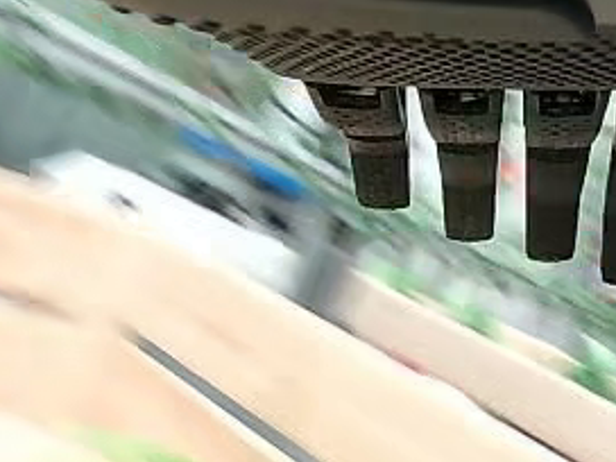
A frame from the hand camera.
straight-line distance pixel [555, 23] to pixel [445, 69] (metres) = 0.03
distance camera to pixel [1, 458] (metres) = 0.44
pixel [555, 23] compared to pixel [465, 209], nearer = pixel [555, 23]
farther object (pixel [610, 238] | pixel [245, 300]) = pixel [245, 300]
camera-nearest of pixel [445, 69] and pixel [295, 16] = pixel [295, 16]
